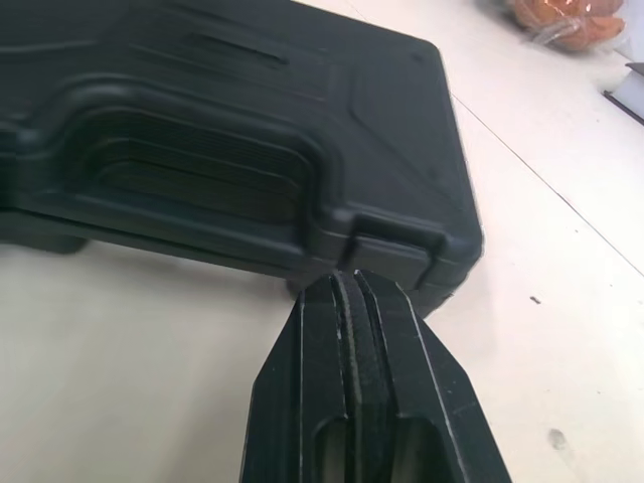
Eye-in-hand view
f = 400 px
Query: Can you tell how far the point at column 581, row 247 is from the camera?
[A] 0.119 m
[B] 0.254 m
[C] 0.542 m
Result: B
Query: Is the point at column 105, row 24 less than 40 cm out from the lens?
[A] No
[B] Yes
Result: B
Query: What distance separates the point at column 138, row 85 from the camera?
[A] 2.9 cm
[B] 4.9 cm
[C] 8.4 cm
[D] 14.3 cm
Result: D
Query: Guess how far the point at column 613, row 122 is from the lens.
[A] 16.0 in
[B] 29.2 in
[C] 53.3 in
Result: A
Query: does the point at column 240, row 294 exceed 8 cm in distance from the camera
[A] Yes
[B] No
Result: A
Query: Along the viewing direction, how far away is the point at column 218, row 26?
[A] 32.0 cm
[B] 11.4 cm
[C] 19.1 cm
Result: C
